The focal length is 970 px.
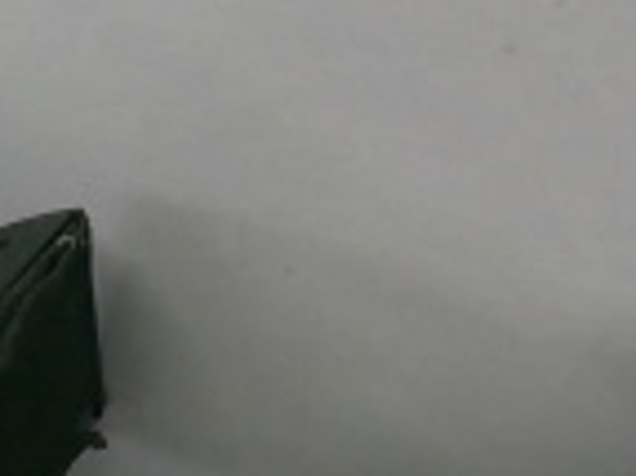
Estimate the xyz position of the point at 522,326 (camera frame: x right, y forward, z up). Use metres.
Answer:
(0.024, 0.114, -0.010)

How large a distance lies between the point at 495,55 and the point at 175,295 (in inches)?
1.87

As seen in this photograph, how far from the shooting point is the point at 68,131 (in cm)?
11.7

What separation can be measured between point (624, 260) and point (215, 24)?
2.21 inches

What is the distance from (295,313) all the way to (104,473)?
0.097 feet

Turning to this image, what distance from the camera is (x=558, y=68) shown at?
113 millimetres

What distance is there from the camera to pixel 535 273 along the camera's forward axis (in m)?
0.114

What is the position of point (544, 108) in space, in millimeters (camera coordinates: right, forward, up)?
(27, 113, 15)

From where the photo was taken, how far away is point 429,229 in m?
0.114

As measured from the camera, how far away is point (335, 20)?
0.376 feet

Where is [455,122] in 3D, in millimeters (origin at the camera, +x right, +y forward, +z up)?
(17, 114, 14)

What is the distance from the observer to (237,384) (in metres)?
0.116

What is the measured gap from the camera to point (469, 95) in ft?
0.374

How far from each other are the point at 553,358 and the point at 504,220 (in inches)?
0.68

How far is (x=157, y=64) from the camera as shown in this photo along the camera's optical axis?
0.116m

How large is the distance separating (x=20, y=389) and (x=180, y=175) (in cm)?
4.4

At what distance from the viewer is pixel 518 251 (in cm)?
11.4
